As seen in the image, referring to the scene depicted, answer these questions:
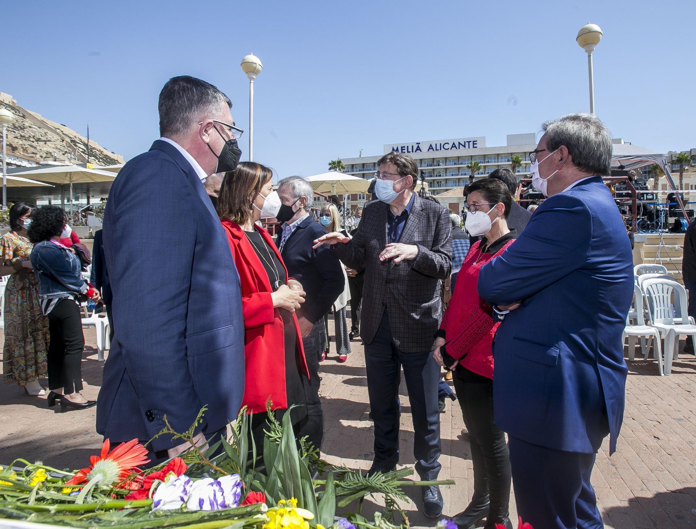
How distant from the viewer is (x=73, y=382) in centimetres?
439

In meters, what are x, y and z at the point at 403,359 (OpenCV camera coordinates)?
(0.35, 0.61, 2.80)

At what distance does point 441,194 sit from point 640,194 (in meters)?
20.3

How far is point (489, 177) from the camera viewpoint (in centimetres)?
294

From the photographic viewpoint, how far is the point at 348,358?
20.5 ft

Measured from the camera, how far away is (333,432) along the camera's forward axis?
3.88 metres

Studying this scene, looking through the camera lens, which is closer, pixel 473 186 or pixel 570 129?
pixel 570 129

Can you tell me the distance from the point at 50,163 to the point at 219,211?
32.4m

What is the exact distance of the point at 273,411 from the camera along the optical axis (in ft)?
6.46

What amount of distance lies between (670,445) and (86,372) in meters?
6.27

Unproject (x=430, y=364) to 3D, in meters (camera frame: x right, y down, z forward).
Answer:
(0.52, 0.64, 2.77)

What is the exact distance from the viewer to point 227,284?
1518 millimetres

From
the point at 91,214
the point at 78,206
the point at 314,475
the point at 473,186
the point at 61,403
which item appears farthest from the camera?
the point at 78,206

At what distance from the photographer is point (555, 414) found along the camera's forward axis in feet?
5.17

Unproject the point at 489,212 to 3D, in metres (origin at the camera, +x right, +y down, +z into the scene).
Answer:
(0.82, -0.30, 2.53)

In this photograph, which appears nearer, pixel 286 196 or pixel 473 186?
pixel 473 186

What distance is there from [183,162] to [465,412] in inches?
75.9

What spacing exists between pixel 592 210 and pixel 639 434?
10.4ft

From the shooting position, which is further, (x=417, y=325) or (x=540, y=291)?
(x=417, y=325)

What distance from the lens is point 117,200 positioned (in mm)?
1399

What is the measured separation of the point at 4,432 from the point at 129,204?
3.86 meters

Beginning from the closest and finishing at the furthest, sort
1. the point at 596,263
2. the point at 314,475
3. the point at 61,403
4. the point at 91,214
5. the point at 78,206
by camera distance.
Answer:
1. the point at 314,475
2. the point at 596,263
3. the point at 61,403
4. the point at 91,214
5. the point at 78,206

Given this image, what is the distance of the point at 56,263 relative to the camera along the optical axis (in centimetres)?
421
